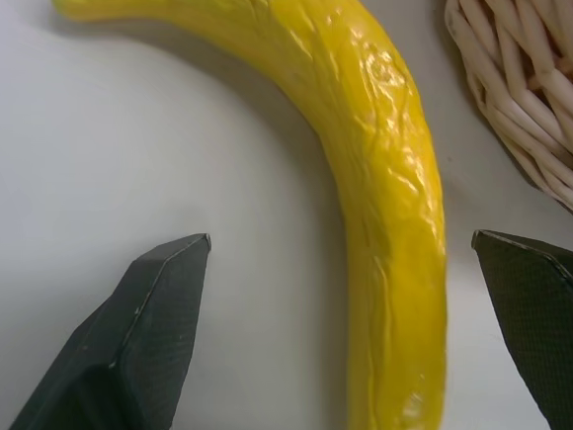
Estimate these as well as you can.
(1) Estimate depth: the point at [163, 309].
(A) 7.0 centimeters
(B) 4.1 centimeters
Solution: (A) 7.0 centimeters
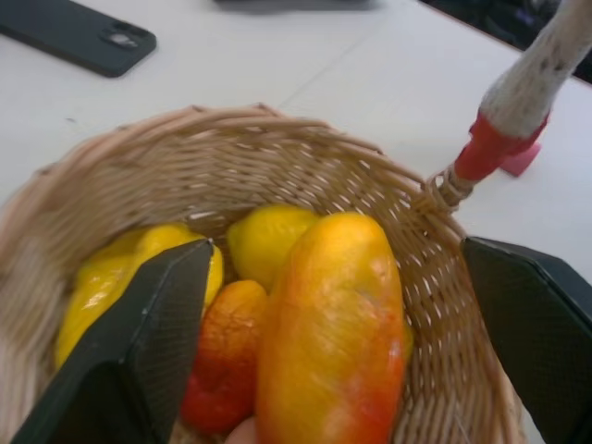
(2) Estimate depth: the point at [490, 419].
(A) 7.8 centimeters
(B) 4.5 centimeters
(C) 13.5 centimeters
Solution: (C) 13.5 centimeters
